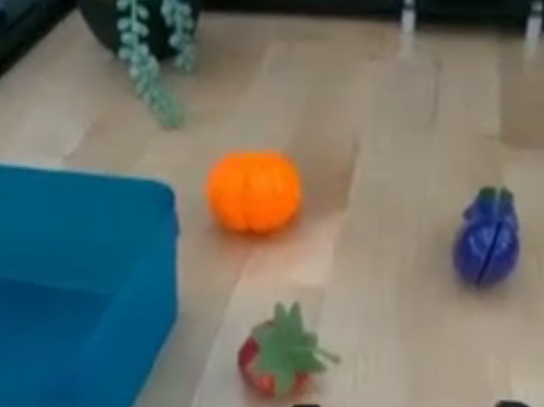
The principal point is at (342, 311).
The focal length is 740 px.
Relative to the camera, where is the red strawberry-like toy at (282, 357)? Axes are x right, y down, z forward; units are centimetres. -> (-2.6, 2.0, 31.4)
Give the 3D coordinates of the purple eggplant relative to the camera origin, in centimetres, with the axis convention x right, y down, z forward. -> (7.0, -3.2, 36.6)
